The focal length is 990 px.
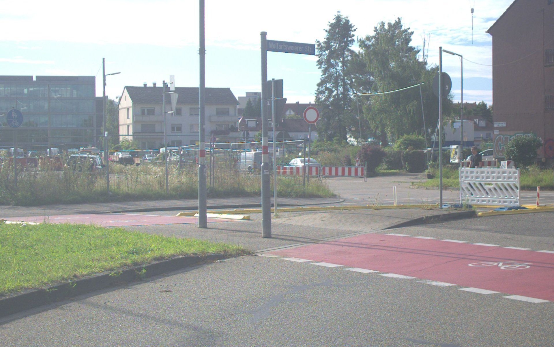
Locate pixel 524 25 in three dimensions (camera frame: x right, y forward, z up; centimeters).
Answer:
(1609, 6382, 924)

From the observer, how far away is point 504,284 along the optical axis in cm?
1176

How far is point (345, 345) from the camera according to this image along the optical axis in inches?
314

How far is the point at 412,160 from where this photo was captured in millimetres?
69658

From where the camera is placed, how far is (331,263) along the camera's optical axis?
13.6 metres

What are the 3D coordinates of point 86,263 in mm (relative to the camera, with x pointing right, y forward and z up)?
(-2230, 11662, -1091)

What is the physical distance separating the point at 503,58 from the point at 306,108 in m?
34.4

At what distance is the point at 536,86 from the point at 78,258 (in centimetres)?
5441

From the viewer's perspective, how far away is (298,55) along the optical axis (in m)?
17.8

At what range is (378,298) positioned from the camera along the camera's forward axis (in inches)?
412

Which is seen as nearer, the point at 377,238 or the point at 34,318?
the point at 34,318

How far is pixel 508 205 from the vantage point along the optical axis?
2545 centimetres

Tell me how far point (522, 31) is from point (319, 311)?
57541 mm

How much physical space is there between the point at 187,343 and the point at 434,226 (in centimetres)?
1268

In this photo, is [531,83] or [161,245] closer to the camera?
[161,245]

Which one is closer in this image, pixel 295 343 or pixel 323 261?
pixel 295 343

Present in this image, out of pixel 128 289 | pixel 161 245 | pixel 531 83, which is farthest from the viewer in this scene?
pixel 531 83

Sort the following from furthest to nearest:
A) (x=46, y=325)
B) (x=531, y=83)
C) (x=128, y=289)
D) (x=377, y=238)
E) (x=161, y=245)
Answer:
(x=531, y=83) > (x=377, y=238) > (x=161, y=245) > (x=128, y=289) > (x=46, y=325)

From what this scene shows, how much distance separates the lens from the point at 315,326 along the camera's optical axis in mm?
8744

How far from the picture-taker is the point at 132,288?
11.1 metres

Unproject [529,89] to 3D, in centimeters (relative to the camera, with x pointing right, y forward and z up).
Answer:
(1639, 6371, 513)

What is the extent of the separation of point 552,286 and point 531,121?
53910 mm

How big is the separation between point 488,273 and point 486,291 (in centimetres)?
150
